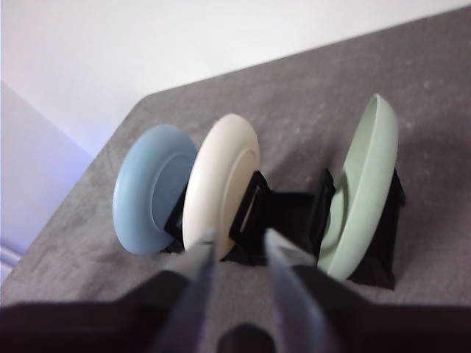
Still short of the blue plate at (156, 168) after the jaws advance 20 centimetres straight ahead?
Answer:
yes
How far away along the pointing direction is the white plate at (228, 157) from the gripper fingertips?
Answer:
The white plate at (228, 157) is 23.4 centimetres ahead.
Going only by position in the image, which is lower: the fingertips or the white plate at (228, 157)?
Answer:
In the image, the fingertips appear lower than the white plate at (228, 157).
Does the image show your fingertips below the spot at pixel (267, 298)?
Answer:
No.
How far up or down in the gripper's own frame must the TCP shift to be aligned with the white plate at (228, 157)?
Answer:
Move 4.2 centimetres down.
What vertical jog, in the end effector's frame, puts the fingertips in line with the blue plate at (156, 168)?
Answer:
You'd move 9.1 centimetres down.
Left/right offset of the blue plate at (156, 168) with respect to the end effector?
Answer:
Roughly 12.1 centimetres to the left.
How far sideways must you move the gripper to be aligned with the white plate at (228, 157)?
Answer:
Probably 1.4 centimetres to the left.
